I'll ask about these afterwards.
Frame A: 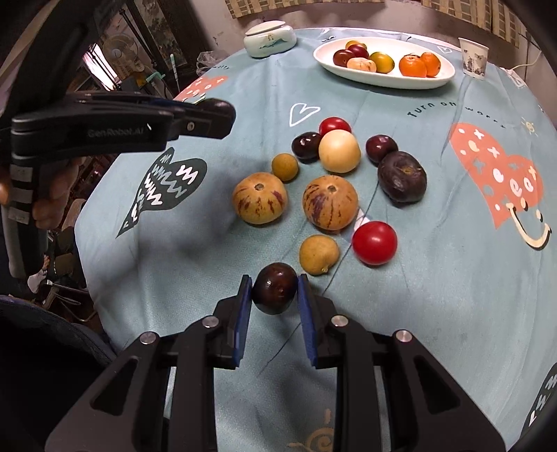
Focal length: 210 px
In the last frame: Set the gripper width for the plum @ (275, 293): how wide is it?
0.024 metres
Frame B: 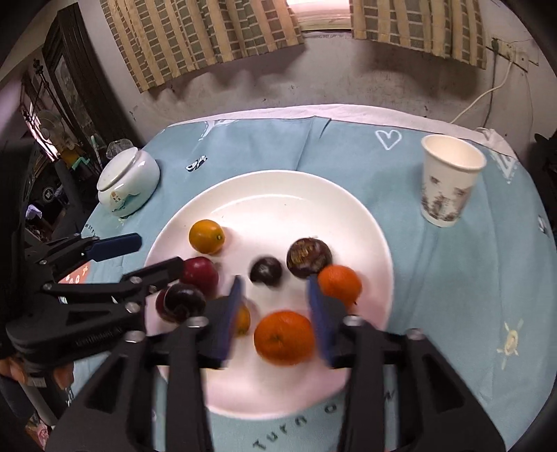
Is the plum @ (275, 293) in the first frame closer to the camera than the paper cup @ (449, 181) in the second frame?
yep
